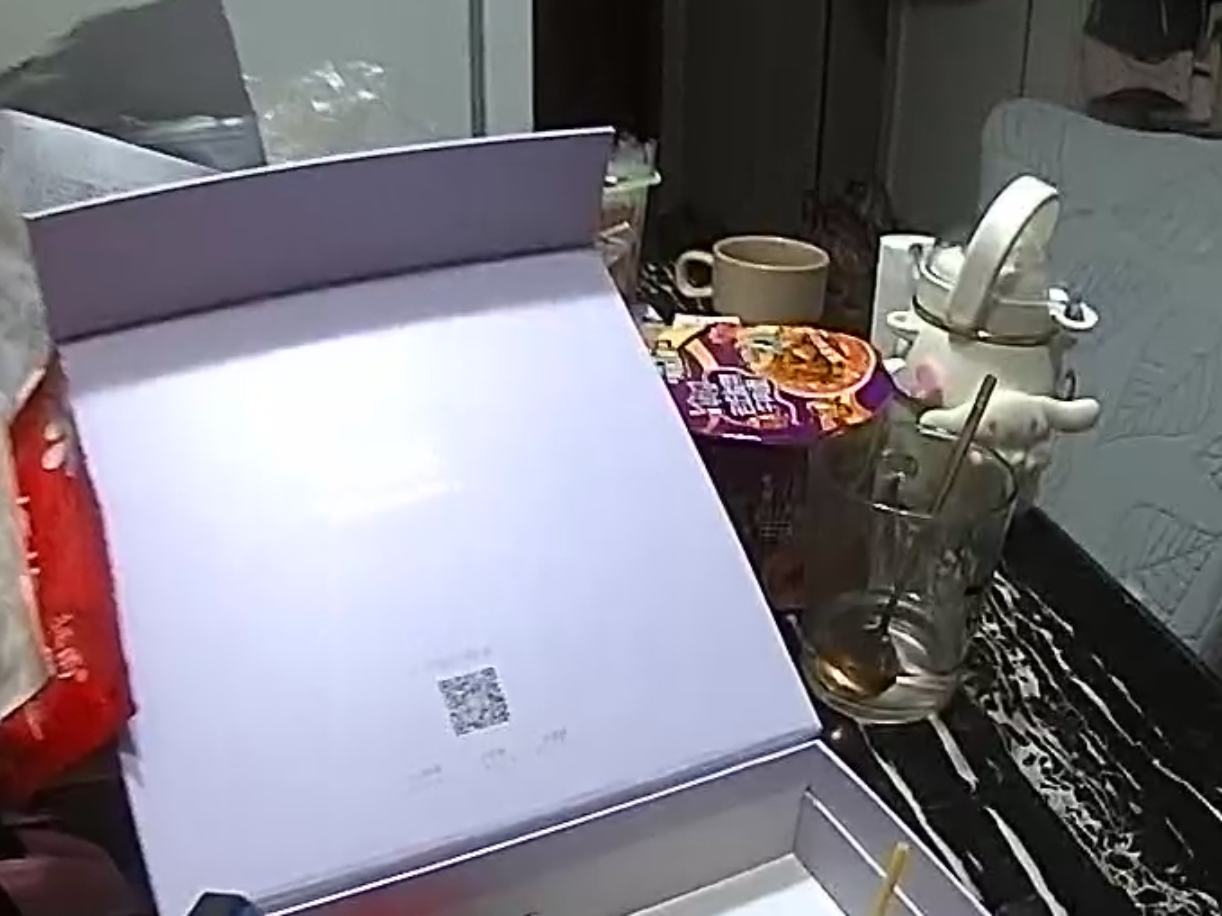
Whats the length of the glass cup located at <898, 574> about 132mm
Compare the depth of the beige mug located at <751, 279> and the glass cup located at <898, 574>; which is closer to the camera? the glass cup
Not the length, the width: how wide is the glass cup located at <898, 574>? about 73mm
